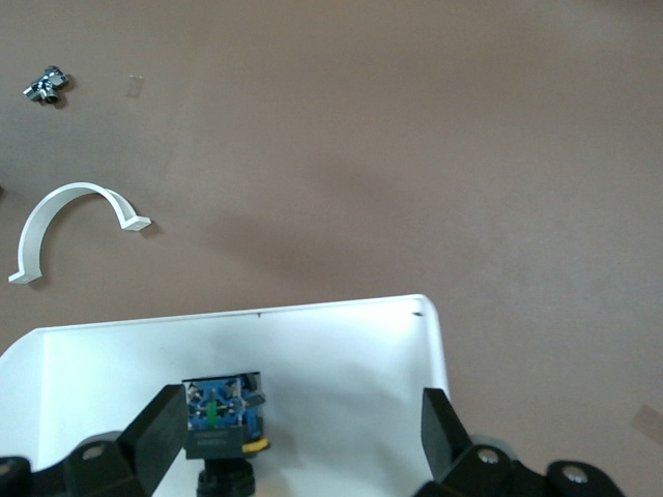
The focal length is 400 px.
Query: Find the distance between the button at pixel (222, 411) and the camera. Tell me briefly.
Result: Somewhere near 8.1 inches.
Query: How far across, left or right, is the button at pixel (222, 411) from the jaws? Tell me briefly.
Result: 1.8 inches left or so.
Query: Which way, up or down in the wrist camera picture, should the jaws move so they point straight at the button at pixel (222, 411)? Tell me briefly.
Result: Move the hand down.
